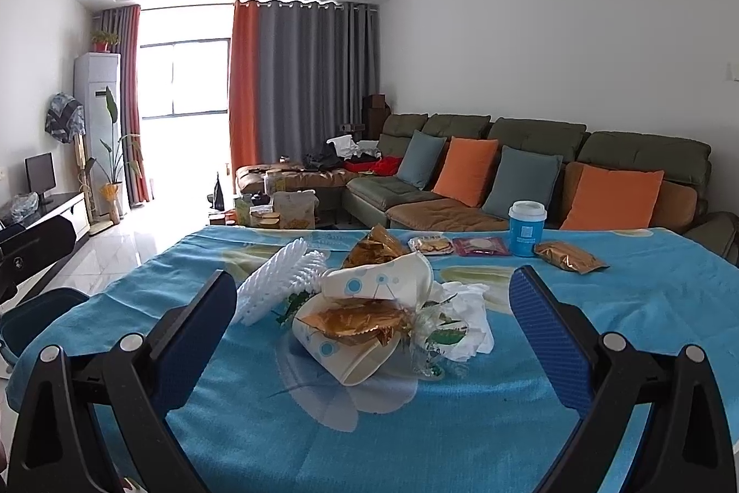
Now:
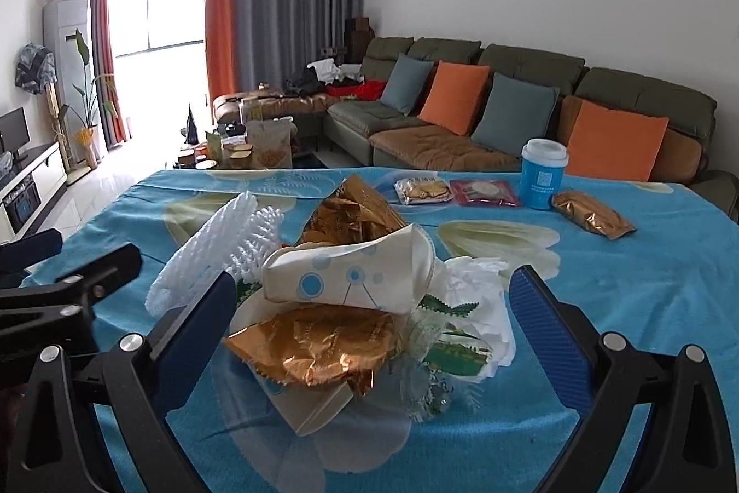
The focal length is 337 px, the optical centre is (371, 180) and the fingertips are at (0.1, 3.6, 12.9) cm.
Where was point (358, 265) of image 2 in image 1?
[383, 273]
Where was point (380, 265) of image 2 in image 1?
[397, 272]
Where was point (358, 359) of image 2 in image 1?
[384, 322]
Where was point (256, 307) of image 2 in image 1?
[316, 303]
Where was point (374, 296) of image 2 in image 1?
[393, 291]
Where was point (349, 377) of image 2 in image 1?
[377, 333]
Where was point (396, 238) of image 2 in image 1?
[407, 258]
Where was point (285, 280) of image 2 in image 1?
[337, 284]
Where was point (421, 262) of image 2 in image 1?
[423, 277]
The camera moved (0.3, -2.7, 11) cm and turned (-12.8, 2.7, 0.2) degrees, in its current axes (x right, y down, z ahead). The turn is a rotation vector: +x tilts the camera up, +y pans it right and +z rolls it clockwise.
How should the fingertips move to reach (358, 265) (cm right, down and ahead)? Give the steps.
In image 1: (383, 273)
Lens distortion: small
With the camera's turn undone = (383, 273) rotated by (12.8, -2.7, -0.2) degrees = (367, 195)
Shift in y = 195 - 265 = -70 px
Pixels from centre = 195 - 180 = 15 px
Depth = (focal length * move down - pixels from centre * move ahead) / shift = (337 * (-2.7) - 15 * 11) / (-70) = (-909.9 - 165) / (-70) = -1074.9 / (-70) = 15.4 cm
Right of the camera = (x - centre x) * depth / focal length = (358 - 371) * 15.4 / 337 = -0.6 cm
Down from the camera = (y - centre y) * depth / focal length = (265 - 180) * 15.4 / 337 = 3.9 cm
From the fingertips = (right, down, depth) - fingertips = (-0.6, 3.9, 15.4) - (0.1, 3.6, 12.9) = (-0.7, 0.3, 2.5) cm
If I closed now, would that point be between the fingertips? no
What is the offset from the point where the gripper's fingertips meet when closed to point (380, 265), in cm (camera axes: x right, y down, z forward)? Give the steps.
In image 1: (397, 272)
Lens distortion: small
With the camera's turn undone = (397, 272) rotated by (12.8, -2.7, -0.2) degrees = (381, 194)
Shift in y = 194 - 265 = -71 px
Pixels from centre = 194 - 180 = 14 px
Depth = (focal length * move down - pixels from centre * move ahead) / shift = (337 * (-2.7) - 14 * 11) / (-71) = (-909.9 - 154) / (-71) = -1063.9 / (-71) = 15.0 cm
Right of the camera = (x - centre x) * depth / focal length = (380 - 371) * 15.0 / 337 = 0.4 cm
Down from the camera = (y - centre y) * depth / focal length = (265 - 180) * 15.0 / 337 = 3.8 cm
From the fingertips = (right, down, depth) - fingertips = (0.4, 3.8, 15.0) - (0.1, 3.6, 12.9) = (0.3, 0.2, 2.1) cm
If I closed now, would that point be between the fingertips? no
